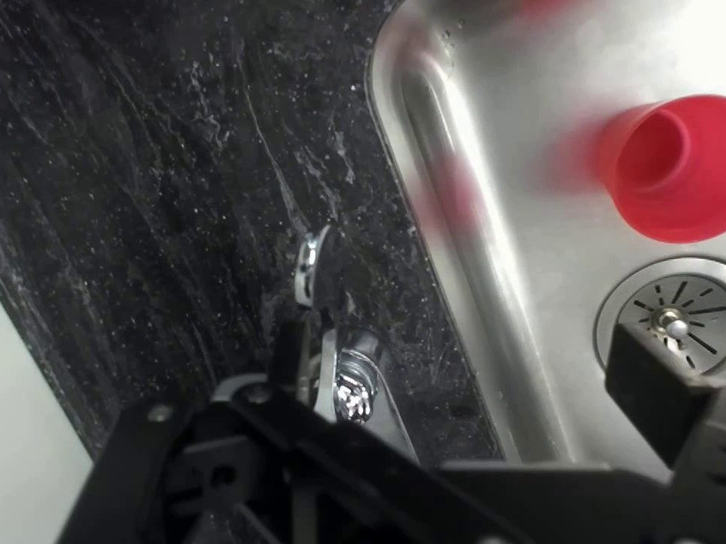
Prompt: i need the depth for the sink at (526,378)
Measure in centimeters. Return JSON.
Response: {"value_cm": 40.6}

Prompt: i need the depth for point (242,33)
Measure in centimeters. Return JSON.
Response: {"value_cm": 25.1}

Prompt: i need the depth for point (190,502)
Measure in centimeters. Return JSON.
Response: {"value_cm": 11.0}

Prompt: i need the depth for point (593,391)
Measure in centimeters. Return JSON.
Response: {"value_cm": 42.3}

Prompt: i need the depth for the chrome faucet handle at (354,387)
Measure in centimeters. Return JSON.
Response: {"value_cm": 25.8}

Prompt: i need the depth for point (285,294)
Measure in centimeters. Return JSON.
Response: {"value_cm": 28.7}

